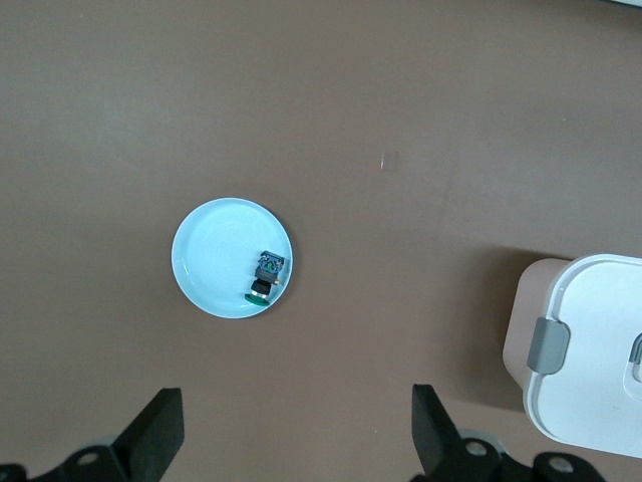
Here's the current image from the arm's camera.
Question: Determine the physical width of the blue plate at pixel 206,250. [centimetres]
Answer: 18.7

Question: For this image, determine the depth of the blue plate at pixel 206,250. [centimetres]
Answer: 60.3

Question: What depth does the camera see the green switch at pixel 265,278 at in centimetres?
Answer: 58.0

